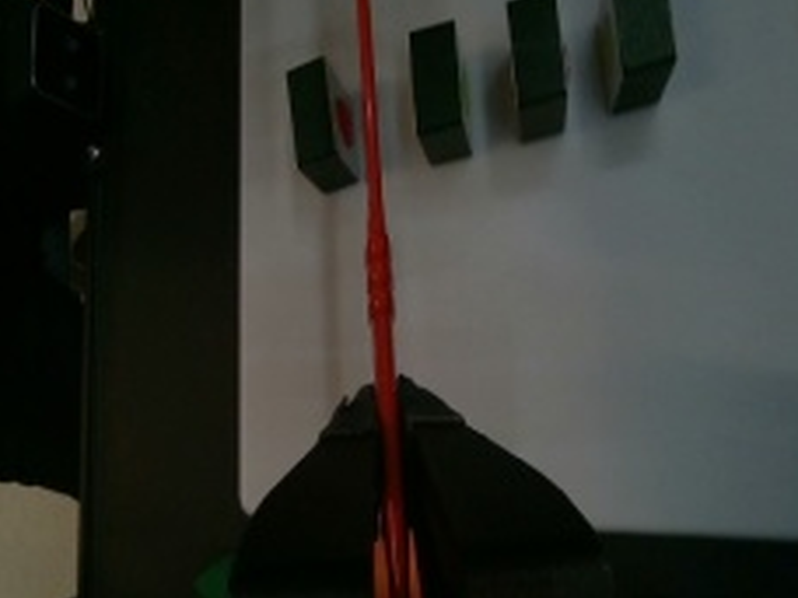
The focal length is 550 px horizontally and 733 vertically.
- How wide is the block at x=439, y=89 from the gripper's point of view in centimeters?
= 2.2
- Estimate the distance between the camera and the block at x=439, y=89. Report lengths in centimeters.
= 24.3
